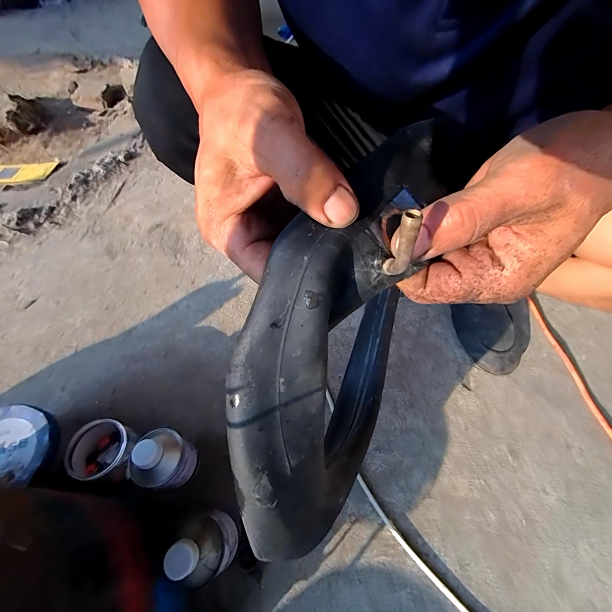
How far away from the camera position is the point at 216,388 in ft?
1.64

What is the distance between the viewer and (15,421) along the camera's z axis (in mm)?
382

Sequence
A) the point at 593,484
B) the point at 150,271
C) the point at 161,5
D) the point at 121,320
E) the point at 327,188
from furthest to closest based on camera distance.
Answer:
the point at 150,271 → the point at 121,320 → the point at 593,484 → the point at 161,5 → the point at 327,188

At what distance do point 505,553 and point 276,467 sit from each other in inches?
16.49

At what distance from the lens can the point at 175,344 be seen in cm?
54.1

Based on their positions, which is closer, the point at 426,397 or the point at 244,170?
the point at 244,170

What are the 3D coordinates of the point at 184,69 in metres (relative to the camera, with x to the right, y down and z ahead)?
(-0.073, -0.142, 0.180)

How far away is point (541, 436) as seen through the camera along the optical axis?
1.472 ft

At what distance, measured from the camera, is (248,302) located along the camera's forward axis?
59.9 centimetres

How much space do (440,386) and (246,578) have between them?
0.38 metres

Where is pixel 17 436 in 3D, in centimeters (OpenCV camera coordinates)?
(-35.7, 16.2, 37.2)

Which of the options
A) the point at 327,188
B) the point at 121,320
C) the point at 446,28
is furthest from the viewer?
the point at 121,320

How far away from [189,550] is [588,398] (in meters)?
0.60

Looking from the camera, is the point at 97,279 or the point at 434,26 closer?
the point at 434,26

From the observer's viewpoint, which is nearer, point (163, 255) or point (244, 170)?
point (244, 170)

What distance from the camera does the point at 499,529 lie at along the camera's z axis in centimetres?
39.1

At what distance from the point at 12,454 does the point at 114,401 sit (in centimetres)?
13.4

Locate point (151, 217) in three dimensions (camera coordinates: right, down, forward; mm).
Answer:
(-372, -213, 723)

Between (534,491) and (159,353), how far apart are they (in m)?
0.61

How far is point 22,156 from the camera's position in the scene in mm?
890

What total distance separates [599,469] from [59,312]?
0.93 meters

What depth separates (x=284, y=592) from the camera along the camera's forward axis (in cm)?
35.9

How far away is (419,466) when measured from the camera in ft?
1.42
